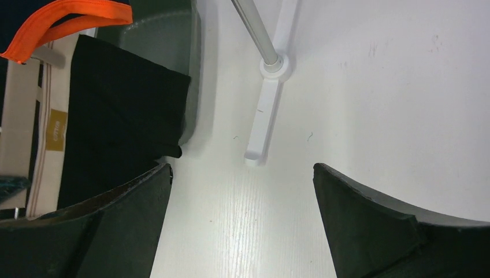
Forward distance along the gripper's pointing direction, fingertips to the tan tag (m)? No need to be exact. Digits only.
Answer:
0.15
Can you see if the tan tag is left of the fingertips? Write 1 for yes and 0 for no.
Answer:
1
